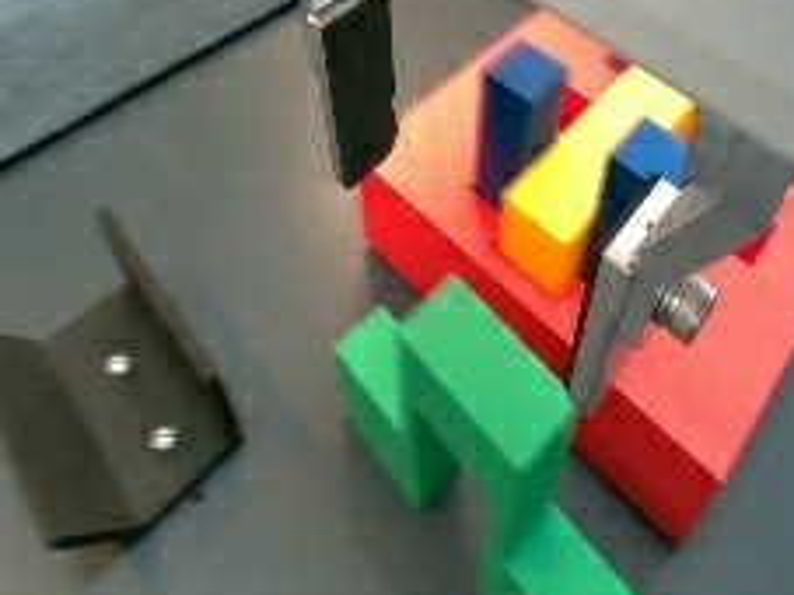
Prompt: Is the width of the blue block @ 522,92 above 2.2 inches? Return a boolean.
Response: false

